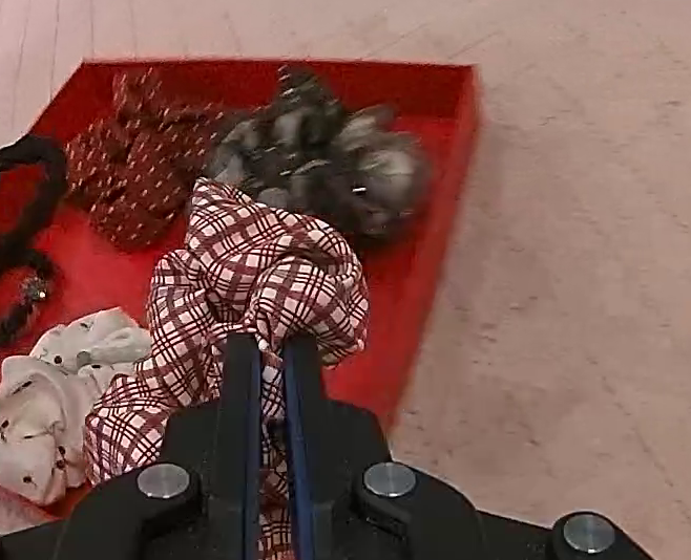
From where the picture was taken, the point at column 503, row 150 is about 287 mm away.
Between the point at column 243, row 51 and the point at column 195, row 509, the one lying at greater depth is the point at column 243, row 51.
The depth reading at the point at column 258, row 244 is 141 mm.
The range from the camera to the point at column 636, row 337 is 225 mm.
